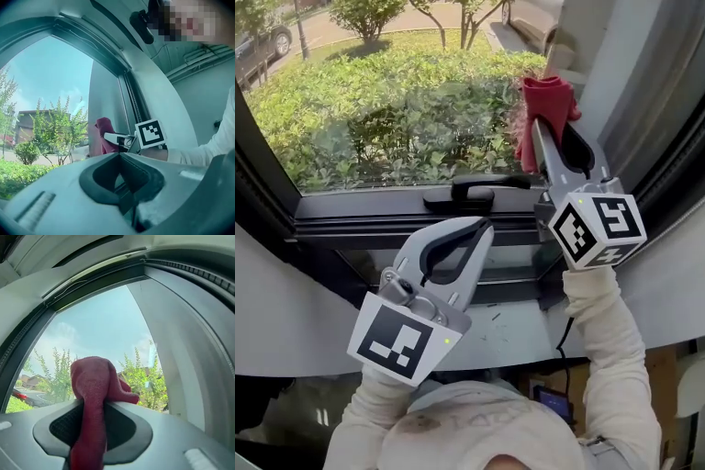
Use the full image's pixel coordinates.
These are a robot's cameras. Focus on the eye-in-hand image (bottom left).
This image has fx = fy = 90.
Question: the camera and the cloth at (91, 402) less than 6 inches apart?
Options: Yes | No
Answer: Yes

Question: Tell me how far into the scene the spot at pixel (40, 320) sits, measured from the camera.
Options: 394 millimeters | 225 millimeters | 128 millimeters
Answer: 394 millimeters

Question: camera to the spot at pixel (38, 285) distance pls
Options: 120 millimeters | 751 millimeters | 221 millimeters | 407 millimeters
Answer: 407 millimeters

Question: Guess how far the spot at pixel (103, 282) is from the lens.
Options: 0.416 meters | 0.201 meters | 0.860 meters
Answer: 0.416 meters

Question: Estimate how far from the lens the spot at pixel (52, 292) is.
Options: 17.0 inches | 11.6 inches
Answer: 17.0 inches

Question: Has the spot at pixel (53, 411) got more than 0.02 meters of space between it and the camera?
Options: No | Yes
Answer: Yes

